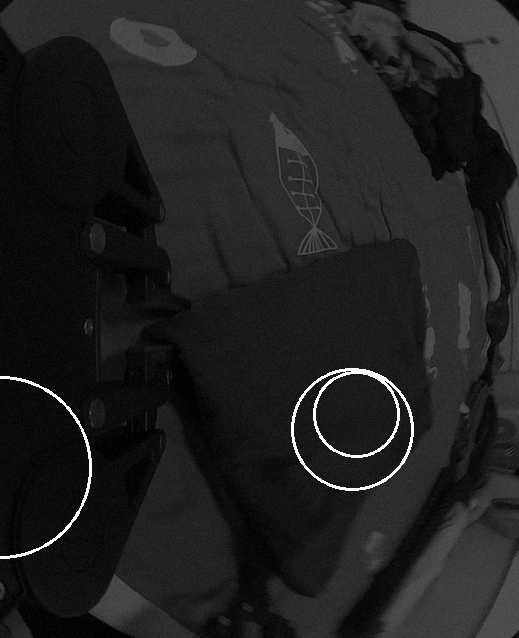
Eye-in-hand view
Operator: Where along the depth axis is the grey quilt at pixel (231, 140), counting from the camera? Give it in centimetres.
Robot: 18.6
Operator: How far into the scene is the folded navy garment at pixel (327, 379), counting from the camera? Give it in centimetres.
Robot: 21.0
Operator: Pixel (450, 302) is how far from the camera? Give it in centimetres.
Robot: 59.5
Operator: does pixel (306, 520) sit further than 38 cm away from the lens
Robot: no
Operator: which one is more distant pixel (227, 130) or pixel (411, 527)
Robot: pixel (411, 527)
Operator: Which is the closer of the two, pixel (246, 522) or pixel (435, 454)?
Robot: pixel (246, 522)
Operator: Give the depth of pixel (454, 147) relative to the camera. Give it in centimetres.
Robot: 49.5
